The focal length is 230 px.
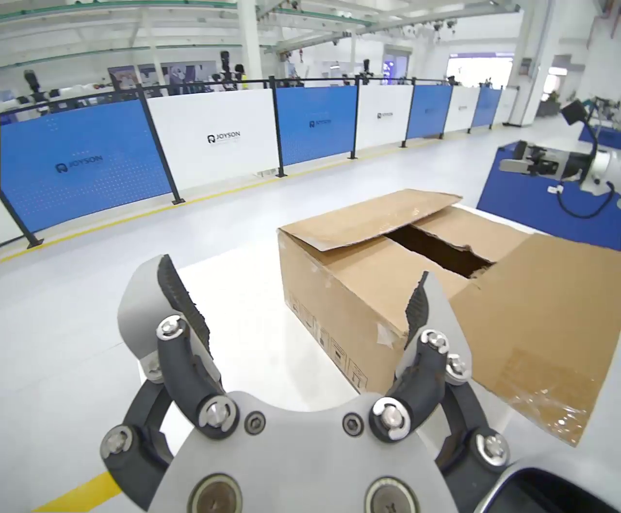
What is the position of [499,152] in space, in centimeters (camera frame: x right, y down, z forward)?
(86.6, -48.3, 96.7)

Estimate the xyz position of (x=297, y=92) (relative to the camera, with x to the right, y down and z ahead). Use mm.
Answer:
(-55, -2169, 2894)

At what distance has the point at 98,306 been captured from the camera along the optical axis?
137.6 centimetres

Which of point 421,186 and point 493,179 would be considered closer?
point 493,179

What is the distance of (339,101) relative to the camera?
3278mm

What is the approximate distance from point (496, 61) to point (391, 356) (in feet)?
30.570

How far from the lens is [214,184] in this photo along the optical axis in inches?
121.78

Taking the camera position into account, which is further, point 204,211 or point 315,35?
point 315,35

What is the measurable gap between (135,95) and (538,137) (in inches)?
291.13

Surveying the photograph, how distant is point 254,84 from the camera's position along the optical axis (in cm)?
278.6

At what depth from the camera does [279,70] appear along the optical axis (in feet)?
25.356

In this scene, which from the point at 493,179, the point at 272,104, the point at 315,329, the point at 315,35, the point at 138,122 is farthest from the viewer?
the point at 315,35

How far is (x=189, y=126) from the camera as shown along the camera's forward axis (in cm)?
241.1

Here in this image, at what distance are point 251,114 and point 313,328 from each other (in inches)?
119.91

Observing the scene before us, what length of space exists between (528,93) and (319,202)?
272.75 inches

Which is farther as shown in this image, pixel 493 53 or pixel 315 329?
pixel 493 53

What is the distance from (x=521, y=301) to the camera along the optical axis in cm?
22.3

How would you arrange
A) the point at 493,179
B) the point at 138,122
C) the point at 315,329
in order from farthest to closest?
the point at 138,122 > the point at 493,179 > the point at 315,329

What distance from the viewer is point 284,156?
319.8 centimetres

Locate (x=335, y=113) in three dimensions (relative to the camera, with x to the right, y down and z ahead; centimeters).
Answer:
(49.0, -217.2, 333.5)

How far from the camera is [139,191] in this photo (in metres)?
2.424

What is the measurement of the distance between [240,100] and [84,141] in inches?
62.66

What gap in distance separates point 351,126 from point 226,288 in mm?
3914
